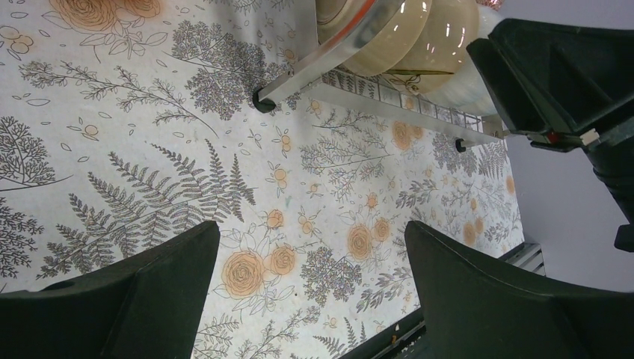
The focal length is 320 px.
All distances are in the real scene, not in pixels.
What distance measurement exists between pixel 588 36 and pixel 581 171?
60.6 cm

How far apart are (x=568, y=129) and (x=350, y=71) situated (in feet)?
0.64

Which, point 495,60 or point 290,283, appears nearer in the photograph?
point 495,60

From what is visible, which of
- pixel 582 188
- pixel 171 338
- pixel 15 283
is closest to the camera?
pixel 171 338

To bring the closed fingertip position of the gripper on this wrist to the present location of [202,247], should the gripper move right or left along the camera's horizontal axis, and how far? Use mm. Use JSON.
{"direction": "left", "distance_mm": 43}

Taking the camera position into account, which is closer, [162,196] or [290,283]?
[162,196]

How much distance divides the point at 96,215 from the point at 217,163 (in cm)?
9.7

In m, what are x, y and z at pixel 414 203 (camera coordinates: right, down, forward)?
(0.134, 0.029, 0.447)

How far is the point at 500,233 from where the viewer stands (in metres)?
0.61

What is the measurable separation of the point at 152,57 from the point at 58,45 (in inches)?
2.32

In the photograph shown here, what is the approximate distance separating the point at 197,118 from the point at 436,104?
0.28 meters

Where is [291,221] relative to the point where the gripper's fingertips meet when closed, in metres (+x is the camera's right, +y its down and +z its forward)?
(-0.025, 0.019, 0.167)

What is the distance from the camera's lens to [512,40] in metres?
0.20

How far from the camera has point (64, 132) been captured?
0.21 meters

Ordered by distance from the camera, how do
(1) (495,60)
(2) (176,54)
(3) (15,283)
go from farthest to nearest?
1. (2) (176,54)
2. (1) (495,60)
3. (3) (15,283)

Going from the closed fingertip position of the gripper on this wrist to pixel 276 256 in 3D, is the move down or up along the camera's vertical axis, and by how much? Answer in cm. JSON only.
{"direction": "down", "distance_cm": 5.0}

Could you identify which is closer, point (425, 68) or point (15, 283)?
point (15, 283)

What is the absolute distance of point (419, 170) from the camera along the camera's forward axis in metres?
0.47

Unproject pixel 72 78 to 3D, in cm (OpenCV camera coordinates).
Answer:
(-17.0, -7.2, 21.9)

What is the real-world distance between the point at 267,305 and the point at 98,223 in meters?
0.15

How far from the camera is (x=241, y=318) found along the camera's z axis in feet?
0.89

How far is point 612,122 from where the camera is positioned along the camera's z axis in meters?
0.19

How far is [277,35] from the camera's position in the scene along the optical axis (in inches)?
13.24

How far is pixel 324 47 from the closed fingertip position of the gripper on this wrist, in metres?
0.14

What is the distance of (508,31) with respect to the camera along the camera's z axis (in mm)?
196

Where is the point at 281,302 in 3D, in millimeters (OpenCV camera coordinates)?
(-34, 111, 298)

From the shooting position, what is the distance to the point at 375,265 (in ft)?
1.25
